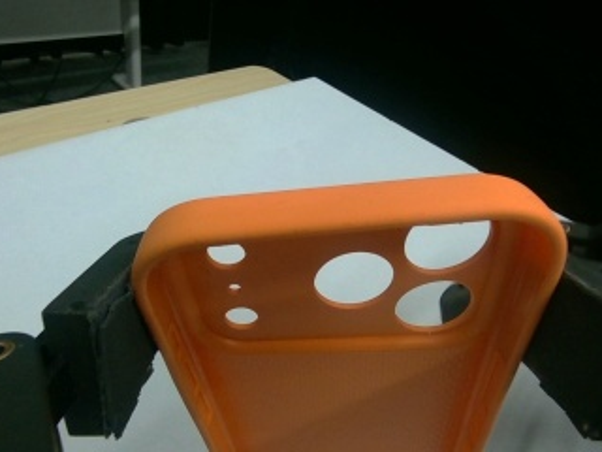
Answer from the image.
Straight-line distance, the surface at (40, 102) to the surface at (81, 53): 473 millimeters.
Seen from the camera, the surface at (251, 80) lies at a depth of 546 millimeters.
Between the surface at (81, 53) and the surface at (373, 432), the object deeper in the scene is the surface at (81, 53).
Out of the surface at (40, 102) and the surface at (409, 388), closest to the camera is the surface at (409, 388).
The z-distance from the camera to the surface at (362, 413) is 106 millimeters.
